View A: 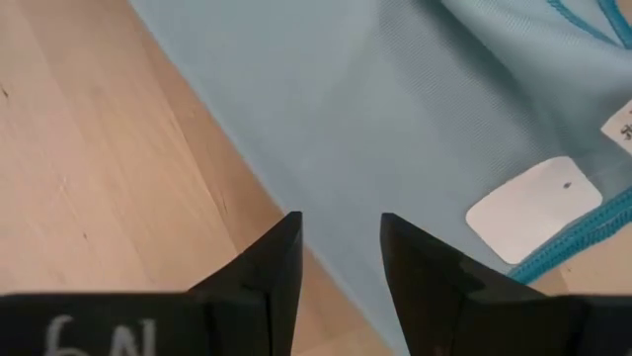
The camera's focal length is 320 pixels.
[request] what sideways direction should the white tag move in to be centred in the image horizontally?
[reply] left
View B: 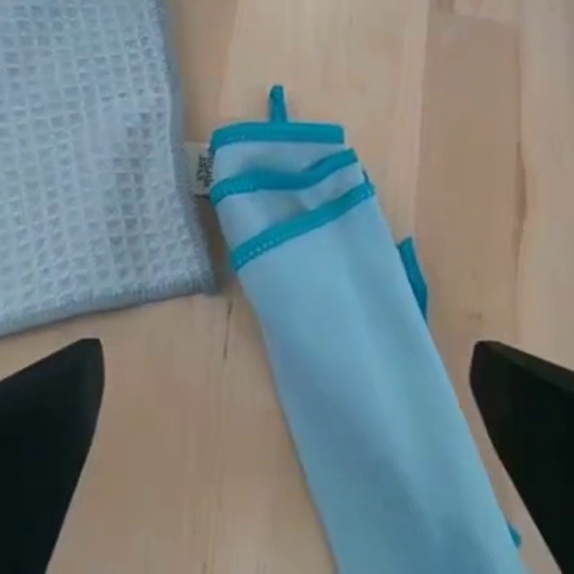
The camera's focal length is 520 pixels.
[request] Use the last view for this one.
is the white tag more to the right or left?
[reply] left
